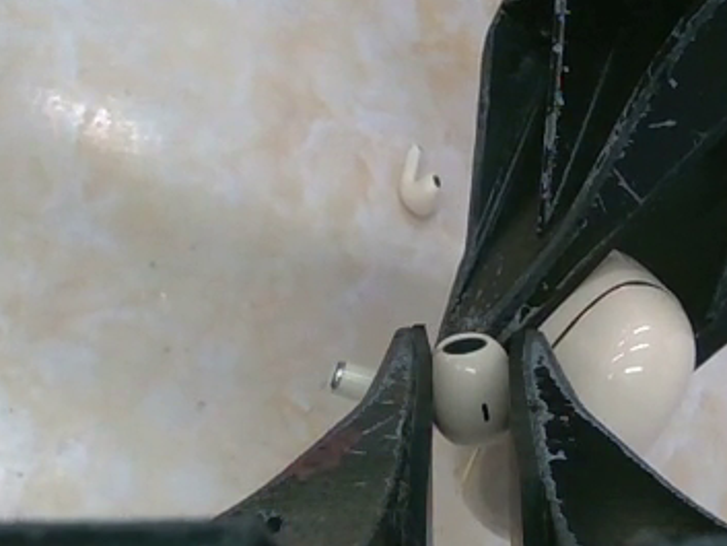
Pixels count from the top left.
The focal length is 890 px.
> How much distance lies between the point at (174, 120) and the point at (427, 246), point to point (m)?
0.111 m
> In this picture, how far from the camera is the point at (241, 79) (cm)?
36.5 cm
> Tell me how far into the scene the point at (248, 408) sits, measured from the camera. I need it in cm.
32.9 cm
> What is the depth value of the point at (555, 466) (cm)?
8.9 cm
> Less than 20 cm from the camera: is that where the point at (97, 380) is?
No
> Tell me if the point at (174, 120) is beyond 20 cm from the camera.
Yes
